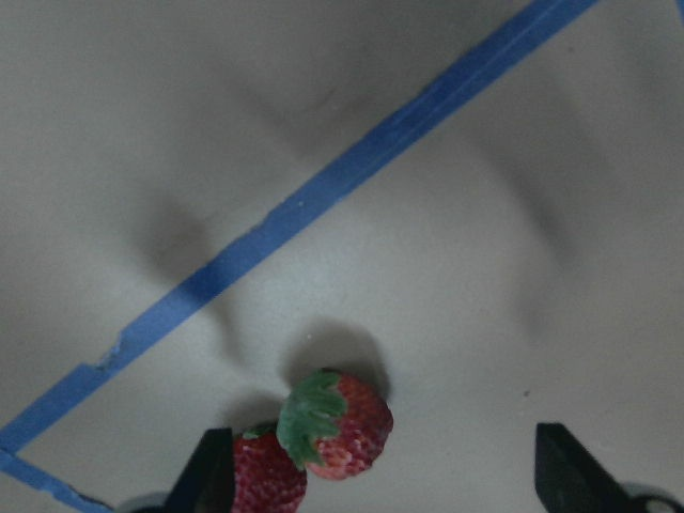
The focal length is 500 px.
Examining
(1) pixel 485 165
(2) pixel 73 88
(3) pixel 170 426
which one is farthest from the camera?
(3) pixel 170 426

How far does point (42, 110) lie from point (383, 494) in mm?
176

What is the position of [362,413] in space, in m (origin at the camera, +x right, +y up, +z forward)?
(0.006, -0.045, 0.145)

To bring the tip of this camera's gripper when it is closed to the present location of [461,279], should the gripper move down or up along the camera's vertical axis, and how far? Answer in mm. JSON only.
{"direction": "up", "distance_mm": 51}

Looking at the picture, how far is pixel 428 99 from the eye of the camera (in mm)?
122

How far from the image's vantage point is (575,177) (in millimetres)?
137

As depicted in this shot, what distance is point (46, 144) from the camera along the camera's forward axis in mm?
118

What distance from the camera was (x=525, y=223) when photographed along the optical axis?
143 mm

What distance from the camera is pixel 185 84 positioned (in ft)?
0.375

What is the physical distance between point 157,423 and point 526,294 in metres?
0.128

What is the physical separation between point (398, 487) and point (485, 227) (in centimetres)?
11.6

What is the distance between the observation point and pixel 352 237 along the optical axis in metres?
0.139

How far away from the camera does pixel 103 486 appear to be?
0.585ft

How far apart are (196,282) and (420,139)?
0.073 meters

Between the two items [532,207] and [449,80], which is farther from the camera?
[532,207]

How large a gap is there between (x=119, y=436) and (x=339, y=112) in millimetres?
130

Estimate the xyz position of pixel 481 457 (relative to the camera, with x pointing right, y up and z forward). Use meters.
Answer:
(0.054, -0.078, 0.194)

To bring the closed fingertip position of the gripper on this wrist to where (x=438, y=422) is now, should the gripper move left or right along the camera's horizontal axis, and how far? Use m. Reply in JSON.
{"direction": "right", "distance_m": 0.022}

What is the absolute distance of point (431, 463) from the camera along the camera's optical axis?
0.192 metres

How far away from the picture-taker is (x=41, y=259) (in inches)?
5.19

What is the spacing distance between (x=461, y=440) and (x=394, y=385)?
41mm

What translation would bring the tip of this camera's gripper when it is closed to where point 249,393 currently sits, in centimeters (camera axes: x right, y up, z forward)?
(-4.3, 1.3, 0.4)

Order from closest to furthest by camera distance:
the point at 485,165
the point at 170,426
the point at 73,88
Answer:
the point at 73,88 < the point at 485,165 < the point at 170,426

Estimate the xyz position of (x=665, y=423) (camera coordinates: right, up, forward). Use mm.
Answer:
(128, -66, 196)

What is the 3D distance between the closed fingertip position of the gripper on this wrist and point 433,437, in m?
0.034

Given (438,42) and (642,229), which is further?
(642,229)
